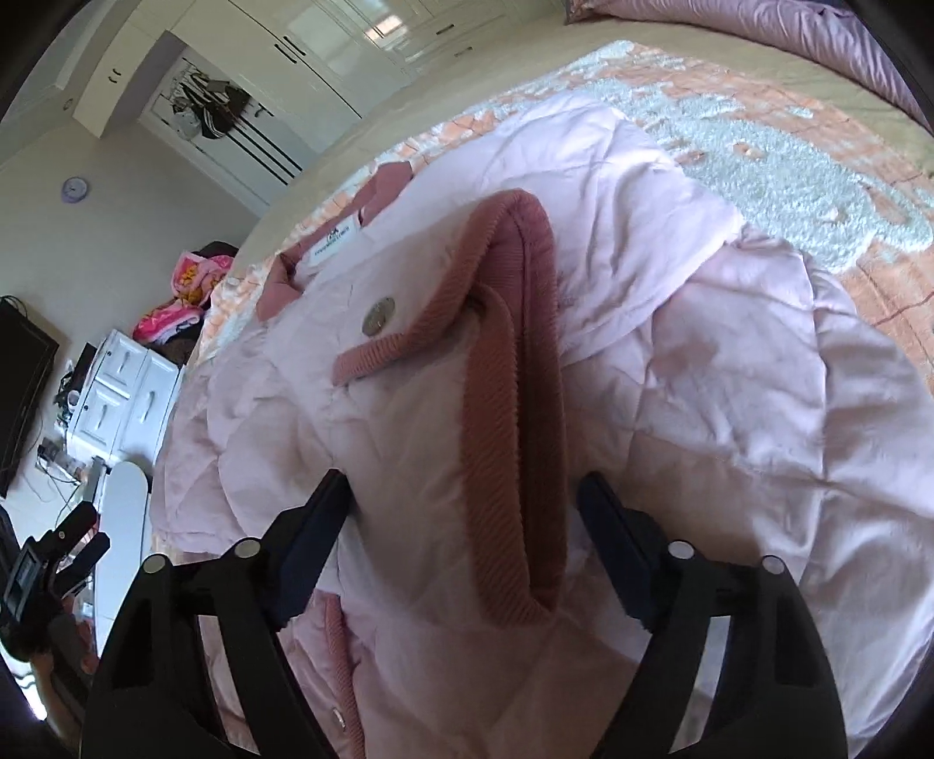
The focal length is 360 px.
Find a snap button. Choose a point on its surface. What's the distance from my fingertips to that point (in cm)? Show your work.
Where the fingertips would meet: pixel (467, 482), depth: about 12.9 cm
Snap button: pixel (379, 315), depth: about 11.7 cm
Ahead = object depth - fingertip depth = 11.7 - 12.9 = -1.2 cm
Right of the fingertips: about -3.0 cm
Down from the fingertips: about -6.0 cm
Straight-line distance = sqrt(ahead^2 + right^2 + down^2) = sqrt((-1.2)^2 + (-3.0)^2 + (-6.0)^2) = 6.8 cm
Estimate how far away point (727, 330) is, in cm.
9.7
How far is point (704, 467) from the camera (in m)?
0.090
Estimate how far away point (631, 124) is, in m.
0.143
